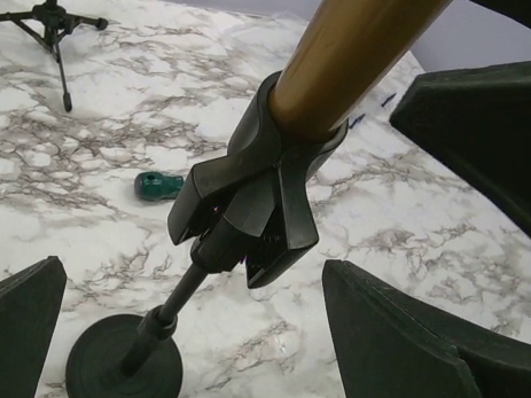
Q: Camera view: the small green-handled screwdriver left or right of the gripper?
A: Left.
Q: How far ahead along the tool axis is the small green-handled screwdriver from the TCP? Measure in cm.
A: 28.0 centimetres.
